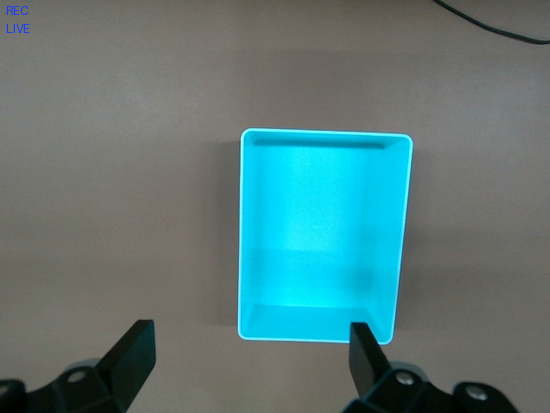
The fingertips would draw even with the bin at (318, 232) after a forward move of 0.412 meters.
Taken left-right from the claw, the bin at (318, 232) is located 0.086 meters to the right.
